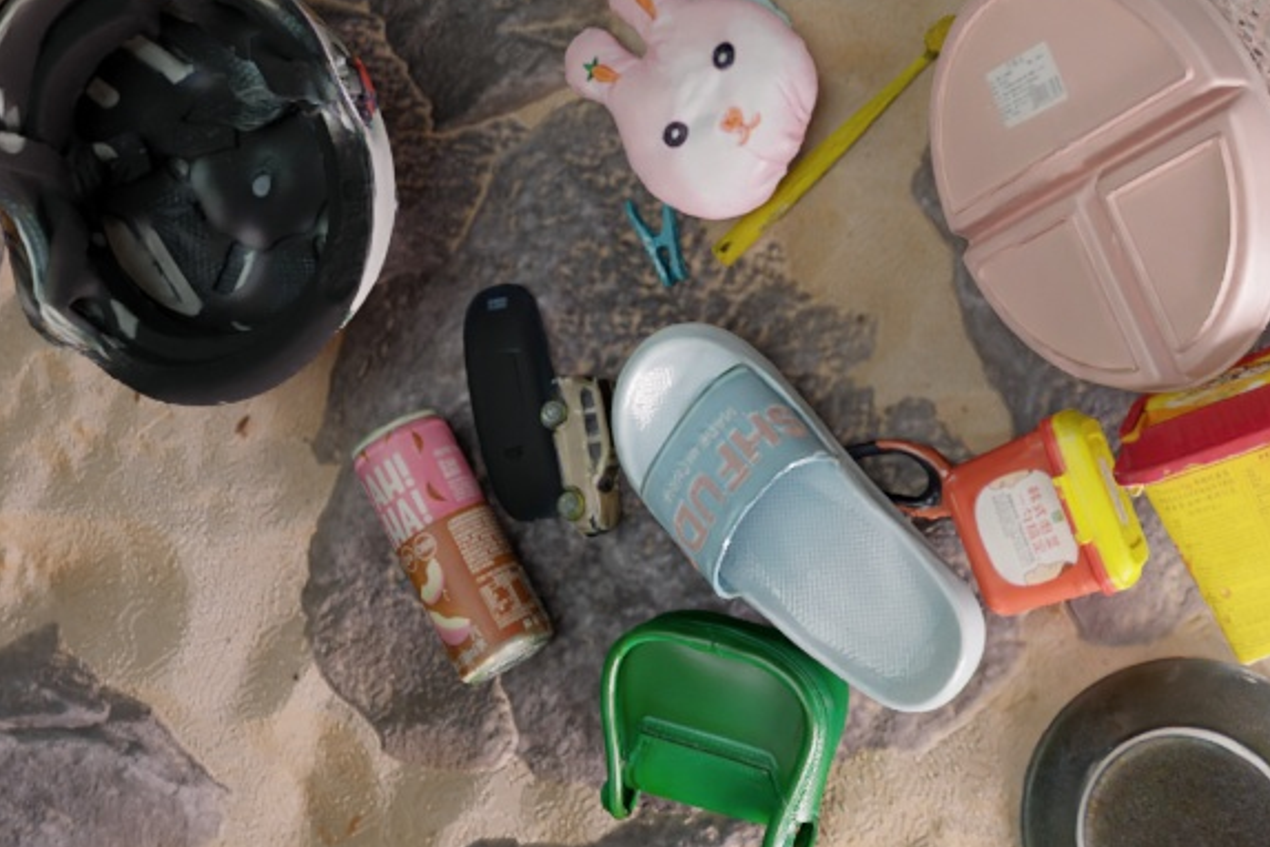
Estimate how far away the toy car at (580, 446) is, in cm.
112.5
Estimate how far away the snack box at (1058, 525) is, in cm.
102.2
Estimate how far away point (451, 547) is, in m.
1.11
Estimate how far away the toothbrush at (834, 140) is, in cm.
111.0
